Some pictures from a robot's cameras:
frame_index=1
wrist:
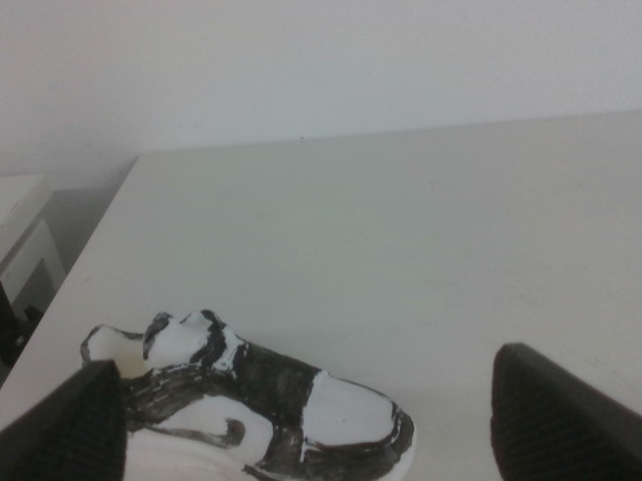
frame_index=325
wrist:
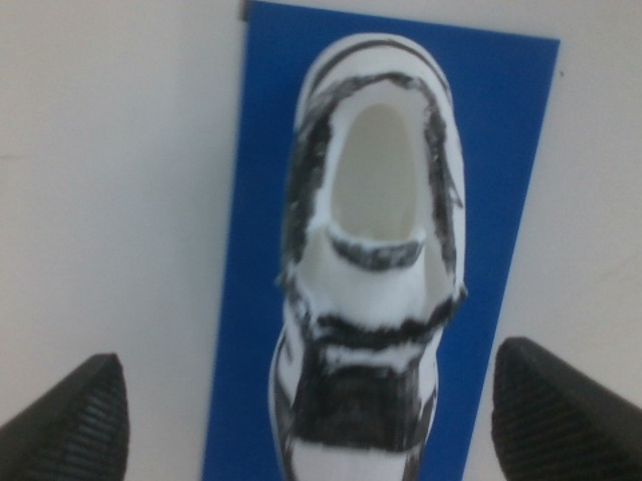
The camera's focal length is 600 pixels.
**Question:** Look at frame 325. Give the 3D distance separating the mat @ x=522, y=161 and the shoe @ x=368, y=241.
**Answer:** 84 millimetres

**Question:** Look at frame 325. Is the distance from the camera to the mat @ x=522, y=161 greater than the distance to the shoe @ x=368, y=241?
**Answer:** yes

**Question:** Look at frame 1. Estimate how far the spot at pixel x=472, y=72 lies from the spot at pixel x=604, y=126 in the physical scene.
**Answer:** 130 millimetres

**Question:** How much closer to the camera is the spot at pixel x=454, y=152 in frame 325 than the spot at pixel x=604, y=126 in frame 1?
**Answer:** 377 millimetres

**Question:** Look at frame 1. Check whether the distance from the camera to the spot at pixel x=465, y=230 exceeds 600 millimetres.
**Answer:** no

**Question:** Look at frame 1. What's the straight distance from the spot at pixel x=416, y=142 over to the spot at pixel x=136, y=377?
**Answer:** 394 millimetres

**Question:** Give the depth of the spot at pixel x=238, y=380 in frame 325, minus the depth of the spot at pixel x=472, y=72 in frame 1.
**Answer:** -362 millimetres

